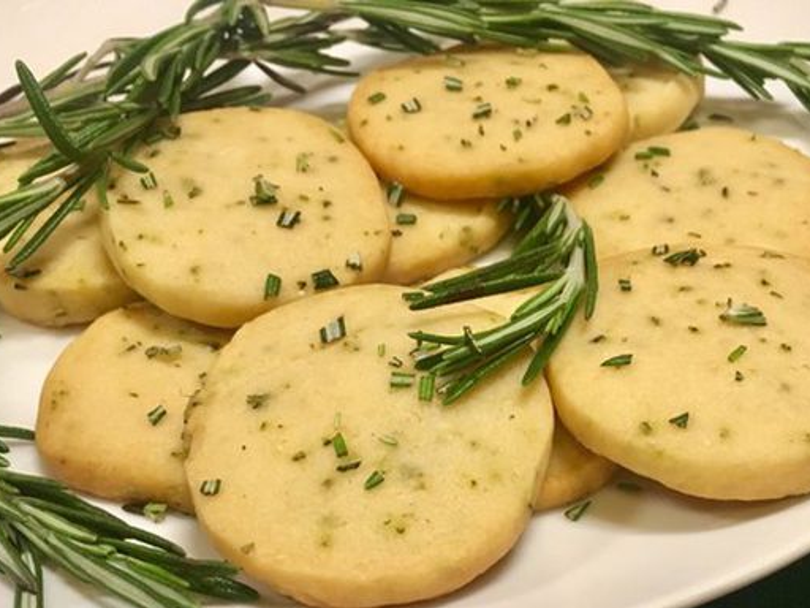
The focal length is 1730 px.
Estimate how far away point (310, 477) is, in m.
0.286
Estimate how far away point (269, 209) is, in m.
0.329
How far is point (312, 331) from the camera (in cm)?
30.7
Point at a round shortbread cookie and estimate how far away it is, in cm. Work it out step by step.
Position in the image: (359, 456)
Edge pixels: (189, 425), (537, 488)
Apparent size = sqrt((537 - 189)^2 + (488 - 425)^2) = 354 px
Physical size ≈ 5.9 cm
Distance = focal length * physical size / apparent size = 1730 * 5.9 / 354 = 28.8 cm
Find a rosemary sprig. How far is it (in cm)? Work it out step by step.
Position in the image: (532, 319)
Edge pixels: (437, 388), (586, 224)
Apparent size = sqrt((586 - 437)^2 + (388 - 224)^2) = 222 px
Physical size ≈ 3.8 cm
Distance = focal length * physical size / apparent size = 1730 * 3.8 / 222 = 29.6 cm
